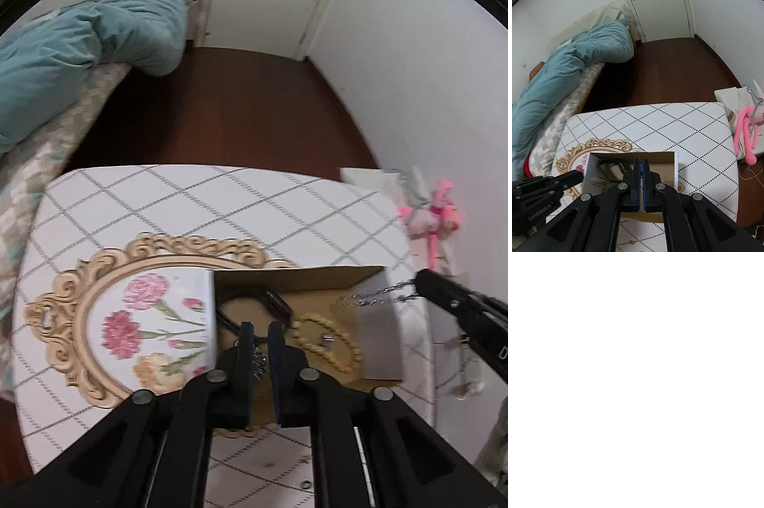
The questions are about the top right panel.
- Measure the straight-line distance from the teal duvet at x=568, y=68 to point x=672, y=166. Use centimeters.
- 59.9 cm
- Which one is closer to the lens, point x=672, y=166 or the teal duvet at x=568, y=68, in this image?
- Point x=672, y=166
- the camera and point x=723, y=93 more than 40 cm apart? (Y/N)
- Y
